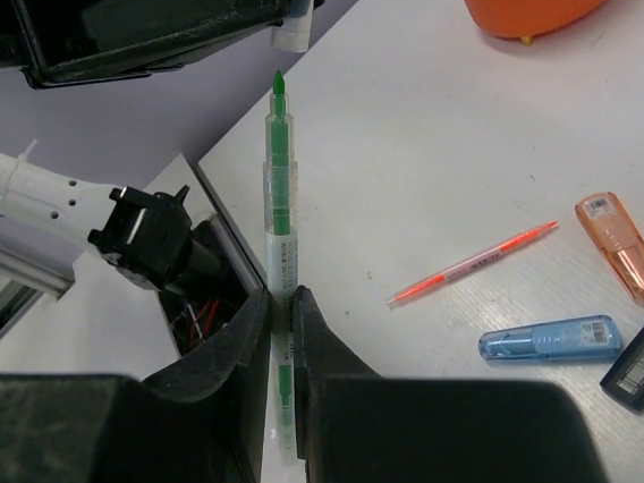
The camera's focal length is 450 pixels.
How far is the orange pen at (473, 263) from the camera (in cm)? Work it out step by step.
Actual size ~ 14.5 cm
Endpoints: (388, 304), (556, 224)
Size in the image = sqrt((556 - 388)**2 + (304 - 224)**2) = 186 px
Distance from the camera = focal length * actual size / size in the image = 450 * 14.5 / 186 = 35.1 cm
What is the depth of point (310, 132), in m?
0.57
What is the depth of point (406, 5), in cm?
59.1
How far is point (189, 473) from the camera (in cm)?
5.0
